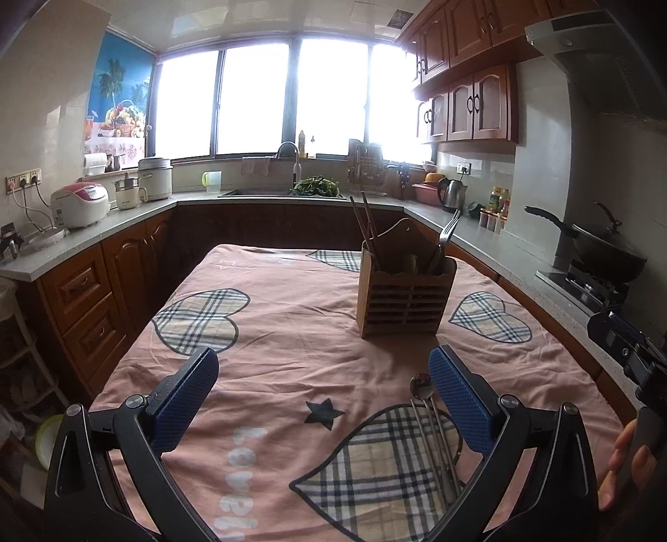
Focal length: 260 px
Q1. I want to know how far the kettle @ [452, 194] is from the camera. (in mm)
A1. 1486 mm

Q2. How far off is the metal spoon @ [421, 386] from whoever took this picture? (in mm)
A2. 294 mm

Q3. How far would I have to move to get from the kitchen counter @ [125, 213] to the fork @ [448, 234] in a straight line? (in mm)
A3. 1506 mm

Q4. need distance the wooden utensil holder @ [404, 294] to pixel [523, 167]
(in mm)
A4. 992 mm

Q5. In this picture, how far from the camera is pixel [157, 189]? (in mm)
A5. 1418 mm

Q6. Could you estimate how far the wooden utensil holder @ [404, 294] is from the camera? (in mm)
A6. 385 mm

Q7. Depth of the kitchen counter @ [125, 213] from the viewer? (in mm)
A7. 1101 mm

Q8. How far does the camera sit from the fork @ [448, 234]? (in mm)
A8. 391 mm

